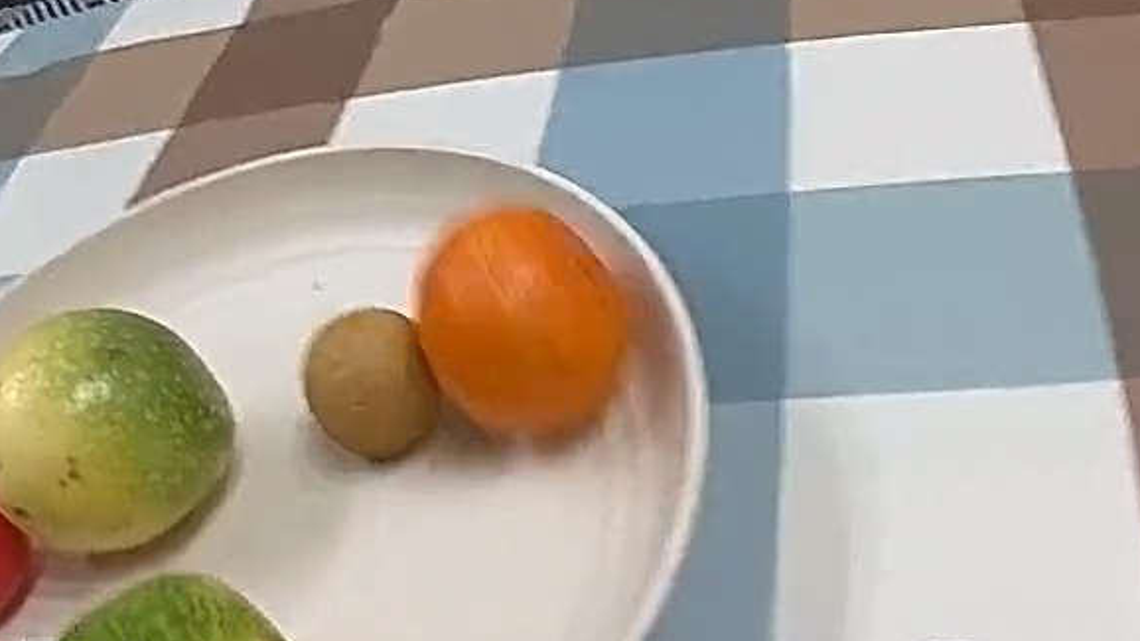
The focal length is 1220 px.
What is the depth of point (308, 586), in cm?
22.7
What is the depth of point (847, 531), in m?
0.204
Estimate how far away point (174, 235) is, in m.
0.294
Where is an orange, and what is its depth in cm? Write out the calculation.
Location: (519, 314)
Edges: (508, 434), (536, 209)
Span in the image = sqrt((536 - 508)^2 + (434 - 209)^2) = 227 px
True span ≈ 4.2 cm
Depth = focal length * true span / span in the image = 1220 * 4.2 / 227 = 22.6 cm
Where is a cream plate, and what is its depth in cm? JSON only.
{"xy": [464, 598], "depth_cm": 21.5}
